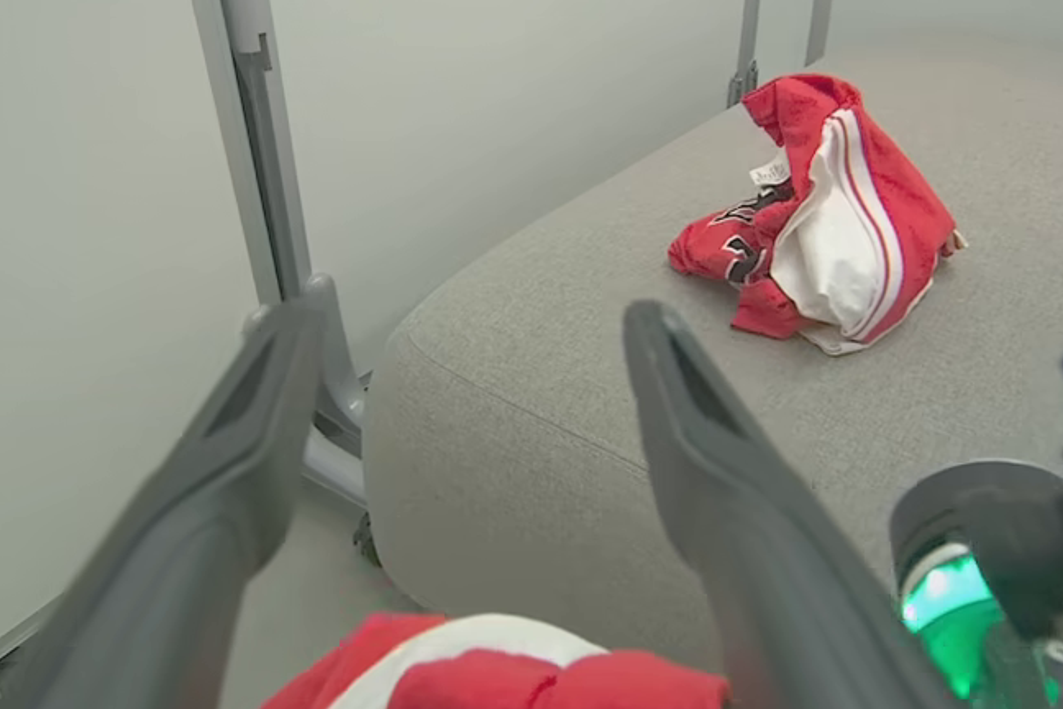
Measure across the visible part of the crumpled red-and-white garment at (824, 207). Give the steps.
True span ≈ 14.1 cm
Endpoints: (738, 297), (891, 139)
Span in the image = √((891 - 738)² + (297 - 139)²) = 220 px
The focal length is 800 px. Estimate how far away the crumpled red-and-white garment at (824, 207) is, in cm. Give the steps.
Depth = focal length × true span / span in the image = 800 × 14.1 / 220 = 51.3 cm
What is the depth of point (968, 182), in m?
0.668
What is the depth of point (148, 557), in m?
0.069
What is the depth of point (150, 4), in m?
0.633
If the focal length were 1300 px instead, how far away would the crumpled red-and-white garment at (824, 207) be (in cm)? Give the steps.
Depth = focal length × true span / span in the image = 1300 × 14.1 / 220 = 83.3 cm
